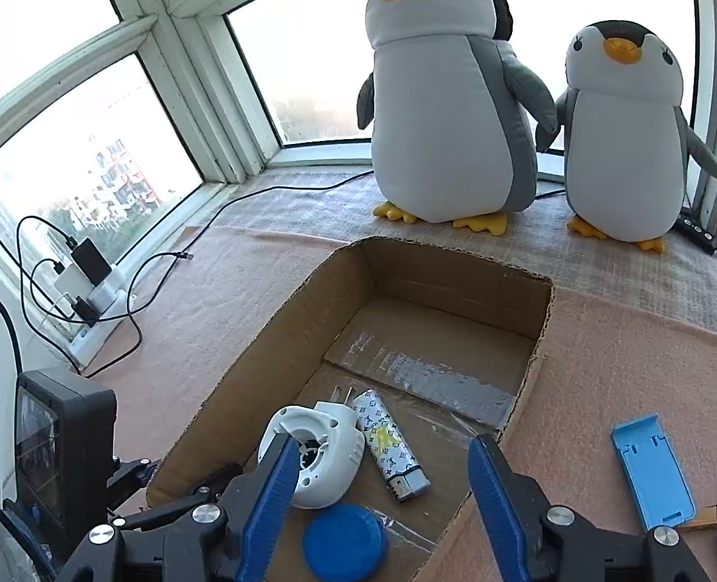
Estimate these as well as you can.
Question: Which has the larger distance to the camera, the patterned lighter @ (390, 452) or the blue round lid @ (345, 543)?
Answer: That would be the patterned lighter.

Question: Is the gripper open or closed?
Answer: Open

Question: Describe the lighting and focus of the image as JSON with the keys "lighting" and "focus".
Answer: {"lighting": "daylight from the windows, which look overexposed", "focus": "mostly sharp"}

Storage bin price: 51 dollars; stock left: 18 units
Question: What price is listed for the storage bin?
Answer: 51 dollars

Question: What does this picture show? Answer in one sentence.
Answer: A gripper with blue-padded fingers reaches over an open cardboard box holding a few small items, with two plush penguins standing by the windows behind it.

